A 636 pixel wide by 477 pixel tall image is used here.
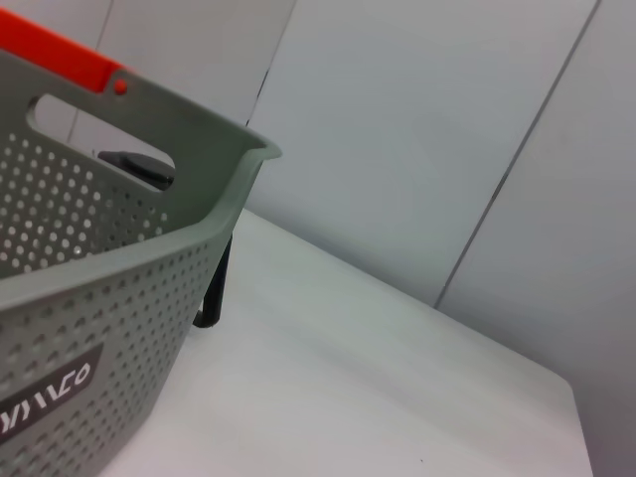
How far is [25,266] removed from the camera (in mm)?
420

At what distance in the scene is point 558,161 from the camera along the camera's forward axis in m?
0.823

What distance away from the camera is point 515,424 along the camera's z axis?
61.6 centimetres

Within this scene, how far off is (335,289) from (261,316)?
0.601 feet

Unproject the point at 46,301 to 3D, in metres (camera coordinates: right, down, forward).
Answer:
(-0.080, 0.018, 0.183)

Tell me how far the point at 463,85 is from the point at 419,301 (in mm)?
305

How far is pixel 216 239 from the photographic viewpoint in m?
0.316

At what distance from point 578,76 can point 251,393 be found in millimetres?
615

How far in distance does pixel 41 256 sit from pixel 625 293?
0.735 metres

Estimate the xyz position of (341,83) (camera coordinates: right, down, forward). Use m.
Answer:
(0.042, -0.229, 0.872)

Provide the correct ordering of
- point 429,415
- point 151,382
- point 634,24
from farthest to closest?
point 634,24 → point 429,415 → point 151,382

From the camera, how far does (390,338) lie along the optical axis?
686mm

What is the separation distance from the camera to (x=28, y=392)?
20.0 cm

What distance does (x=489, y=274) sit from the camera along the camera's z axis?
87.4 centimetres

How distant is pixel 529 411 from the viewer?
662mm

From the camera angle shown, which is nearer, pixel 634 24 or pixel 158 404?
pixel 158 404

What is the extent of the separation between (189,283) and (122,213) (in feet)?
0.397

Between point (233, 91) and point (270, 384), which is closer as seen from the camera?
point (270, 384)

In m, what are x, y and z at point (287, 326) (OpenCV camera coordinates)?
(-0.024, 0.083, 0.602)

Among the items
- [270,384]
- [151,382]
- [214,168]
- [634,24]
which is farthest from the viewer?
[634,24]

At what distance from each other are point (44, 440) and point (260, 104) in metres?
0.736

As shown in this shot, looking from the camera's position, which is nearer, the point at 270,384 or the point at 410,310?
the point at 270,384

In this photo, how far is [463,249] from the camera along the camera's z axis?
2.880ft
